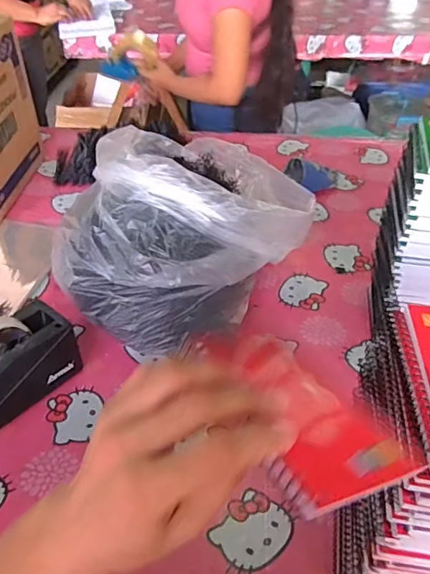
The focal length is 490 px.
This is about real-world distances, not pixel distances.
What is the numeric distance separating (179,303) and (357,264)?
0.36 m

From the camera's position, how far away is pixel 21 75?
3.342 feet

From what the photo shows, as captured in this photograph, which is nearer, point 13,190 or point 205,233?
point 205,233

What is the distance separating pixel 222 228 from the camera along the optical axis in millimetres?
657

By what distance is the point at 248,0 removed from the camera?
1.19 m

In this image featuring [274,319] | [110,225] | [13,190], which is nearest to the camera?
[110,225]

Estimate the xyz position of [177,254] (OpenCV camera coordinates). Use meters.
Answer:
(-0.049, -0.040, 0.632)

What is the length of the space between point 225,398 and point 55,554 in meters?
0.13

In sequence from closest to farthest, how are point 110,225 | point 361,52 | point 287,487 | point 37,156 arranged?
point 287,487, point 110,225, point 37,156, point 361,52

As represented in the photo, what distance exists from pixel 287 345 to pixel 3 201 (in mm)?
641

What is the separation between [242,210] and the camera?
0.65 meters

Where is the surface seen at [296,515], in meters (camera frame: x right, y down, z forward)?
(0.088, 0.251, 0.523)

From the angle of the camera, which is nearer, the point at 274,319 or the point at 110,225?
the point at 110,225

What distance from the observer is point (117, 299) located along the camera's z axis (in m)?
0.65

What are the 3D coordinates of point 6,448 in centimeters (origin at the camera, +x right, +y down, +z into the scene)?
(-25.4, 19.8, 57.3)

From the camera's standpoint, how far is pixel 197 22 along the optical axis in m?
1.29

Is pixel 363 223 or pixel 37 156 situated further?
pixel 37 156

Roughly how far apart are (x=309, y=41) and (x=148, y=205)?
5.660 feet

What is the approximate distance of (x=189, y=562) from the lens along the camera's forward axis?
0.49m

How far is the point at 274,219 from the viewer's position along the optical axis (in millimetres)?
678

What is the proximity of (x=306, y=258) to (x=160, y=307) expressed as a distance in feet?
1.08

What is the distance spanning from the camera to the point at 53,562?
9.74 inches

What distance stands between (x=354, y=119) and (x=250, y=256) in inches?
82.50
